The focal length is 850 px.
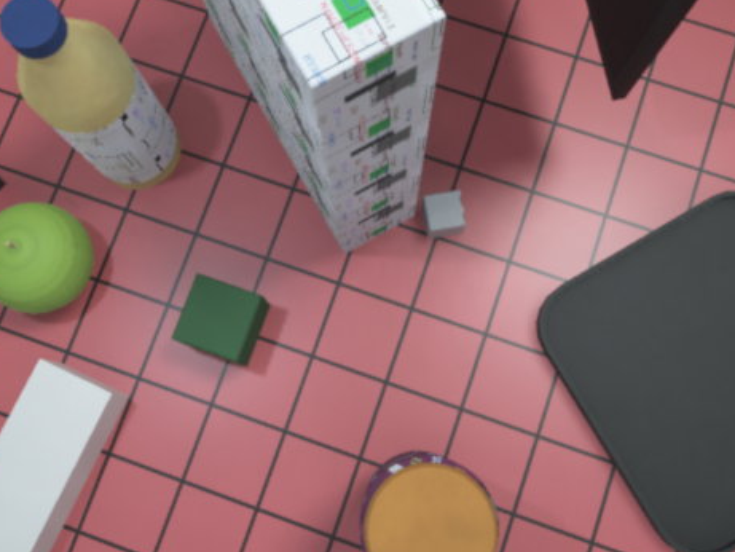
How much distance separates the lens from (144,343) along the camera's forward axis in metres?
0.588

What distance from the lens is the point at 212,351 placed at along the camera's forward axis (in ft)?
1.775

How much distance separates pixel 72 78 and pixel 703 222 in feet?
1.385

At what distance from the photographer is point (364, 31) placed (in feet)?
1.016

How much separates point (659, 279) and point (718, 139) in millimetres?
113

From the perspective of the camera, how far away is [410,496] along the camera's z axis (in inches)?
16.68

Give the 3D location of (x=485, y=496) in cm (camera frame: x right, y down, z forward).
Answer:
(5.8, 10.9, 42.4)

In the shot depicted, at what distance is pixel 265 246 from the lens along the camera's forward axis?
0.599 meters

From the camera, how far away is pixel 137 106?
509 millimetres

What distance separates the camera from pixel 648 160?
0.607 m

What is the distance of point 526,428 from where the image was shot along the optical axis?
1.885 feet

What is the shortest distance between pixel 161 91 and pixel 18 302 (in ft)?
0.609

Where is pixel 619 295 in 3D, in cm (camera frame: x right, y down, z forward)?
(17.3, 1.4, 58.7)
